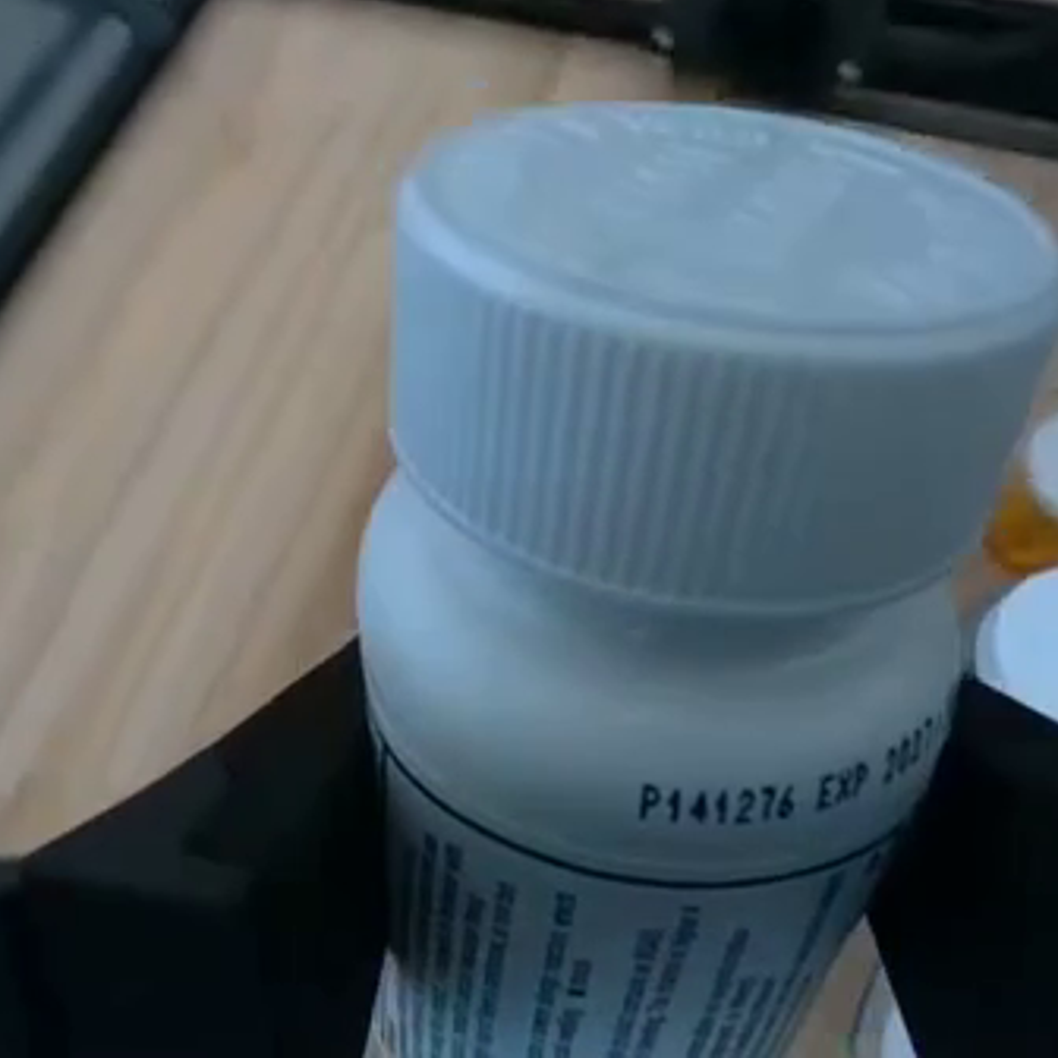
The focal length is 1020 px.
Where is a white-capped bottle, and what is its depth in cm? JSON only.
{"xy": [728, 300], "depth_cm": 5.6}
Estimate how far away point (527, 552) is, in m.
0.065
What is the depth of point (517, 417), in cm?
6.1
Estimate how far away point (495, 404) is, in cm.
6.1
